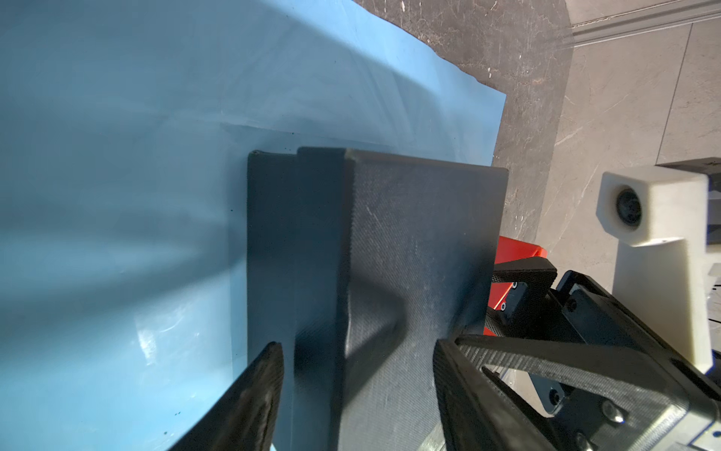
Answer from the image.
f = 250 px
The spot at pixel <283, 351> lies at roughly 9.5 centimeters from the camera.
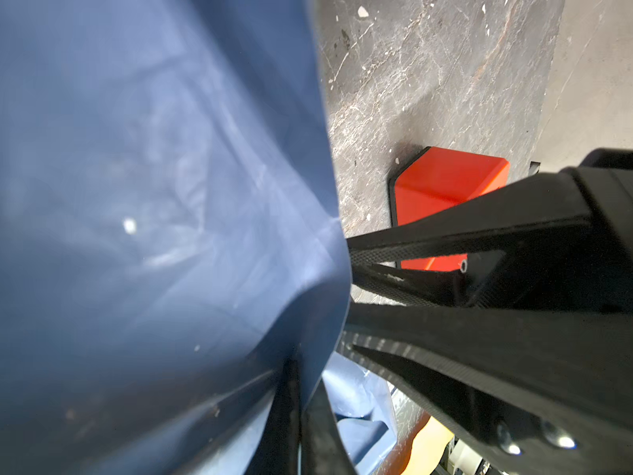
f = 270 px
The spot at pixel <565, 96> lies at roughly 48.7 centimeters from the camera.
